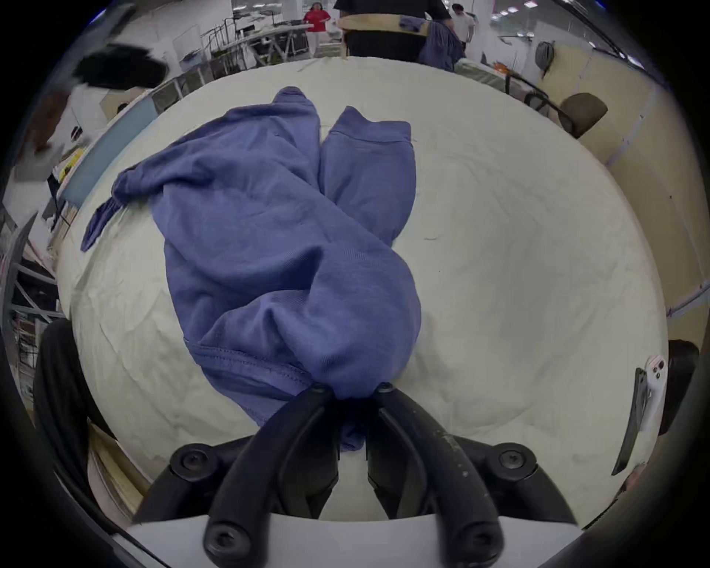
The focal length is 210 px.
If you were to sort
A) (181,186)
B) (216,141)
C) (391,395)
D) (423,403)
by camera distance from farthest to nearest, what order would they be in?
(216,141) → (181,186) → (423,403) → (391,395)

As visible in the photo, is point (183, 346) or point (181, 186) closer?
point (183, 346)

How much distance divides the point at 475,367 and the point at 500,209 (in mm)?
140

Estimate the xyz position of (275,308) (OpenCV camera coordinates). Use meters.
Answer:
(-0.039, 0.012, 0.098)

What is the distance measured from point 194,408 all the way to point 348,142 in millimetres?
254

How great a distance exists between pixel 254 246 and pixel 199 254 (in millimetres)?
48

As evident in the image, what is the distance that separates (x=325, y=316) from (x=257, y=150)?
0.172m

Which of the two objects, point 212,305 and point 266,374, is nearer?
point 266,374

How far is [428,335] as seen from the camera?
4.53 inches

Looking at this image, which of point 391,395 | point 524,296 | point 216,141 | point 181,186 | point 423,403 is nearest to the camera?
point 391,395

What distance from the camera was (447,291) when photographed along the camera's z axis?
125 mm

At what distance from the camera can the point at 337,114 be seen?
0.221 m

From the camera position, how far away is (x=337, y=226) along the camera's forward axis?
0.405 feet

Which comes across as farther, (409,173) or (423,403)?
(409,173)

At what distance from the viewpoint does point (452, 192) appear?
0.522ft

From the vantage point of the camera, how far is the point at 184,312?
0.381 ft

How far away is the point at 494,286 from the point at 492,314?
22 millimetres

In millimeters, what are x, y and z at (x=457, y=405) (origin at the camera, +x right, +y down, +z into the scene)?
(59, 70, 98)

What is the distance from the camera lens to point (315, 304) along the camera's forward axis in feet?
0.322

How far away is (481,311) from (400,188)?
114mm

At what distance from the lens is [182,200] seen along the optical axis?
5.43 inches

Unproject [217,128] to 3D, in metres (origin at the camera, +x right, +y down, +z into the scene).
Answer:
(-0.178, -0.202, 0.181)

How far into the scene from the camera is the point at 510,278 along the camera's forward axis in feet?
0.418
